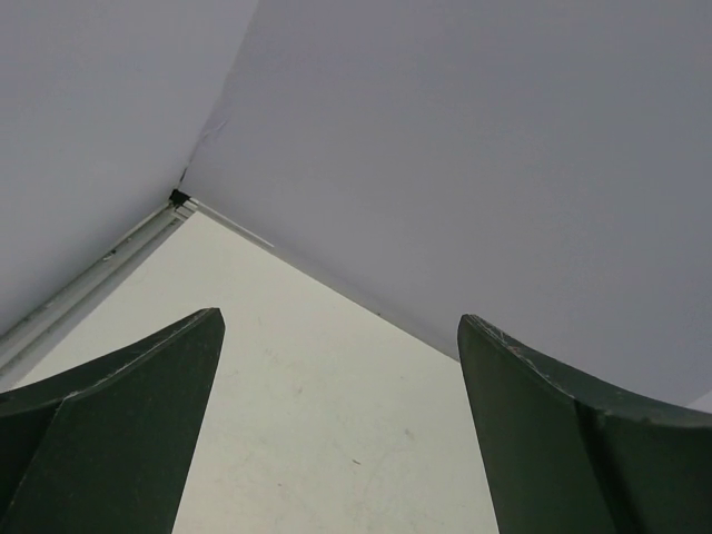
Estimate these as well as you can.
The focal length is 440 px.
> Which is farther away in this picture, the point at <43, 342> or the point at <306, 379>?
the point at <306, 379>
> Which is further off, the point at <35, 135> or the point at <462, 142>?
the point at <462, 142>
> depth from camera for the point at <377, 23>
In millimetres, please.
approx. 653 millimetres
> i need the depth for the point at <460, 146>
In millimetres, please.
approx. 731 millimetres
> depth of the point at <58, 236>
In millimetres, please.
approx. 497 millimetres
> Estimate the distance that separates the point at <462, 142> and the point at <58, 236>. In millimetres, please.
approx. 594 millimetres
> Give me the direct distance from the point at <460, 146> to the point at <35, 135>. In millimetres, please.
approx. 586 millimetres
